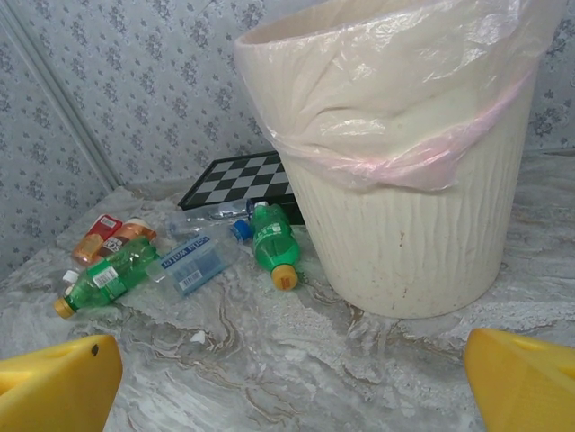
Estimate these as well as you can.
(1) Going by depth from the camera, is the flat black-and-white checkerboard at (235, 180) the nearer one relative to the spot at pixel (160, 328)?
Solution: No
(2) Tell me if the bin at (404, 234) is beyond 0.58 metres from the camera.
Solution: No
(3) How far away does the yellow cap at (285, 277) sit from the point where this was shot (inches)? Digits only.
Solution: 17.0
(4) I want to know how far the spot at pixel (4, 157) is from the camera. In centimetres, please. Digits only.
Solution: 75.2
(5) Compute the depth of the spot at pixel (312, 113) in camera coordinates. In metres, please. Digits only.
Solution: 0.255
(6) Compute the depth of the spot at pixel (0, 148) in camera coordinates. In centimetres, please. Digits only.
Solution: 74.7
